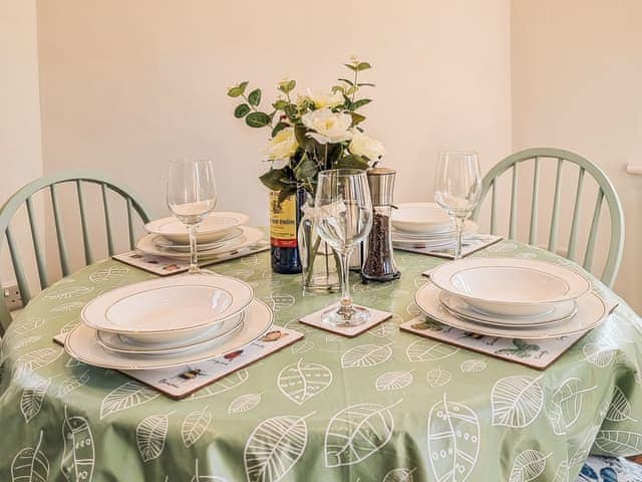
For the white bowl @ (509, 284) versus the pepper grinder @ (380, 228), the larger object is the white bowl.
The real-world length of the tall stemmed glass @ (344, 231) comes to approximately 0.7 ft.
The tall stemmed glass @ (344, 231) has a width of 0.2 ft.
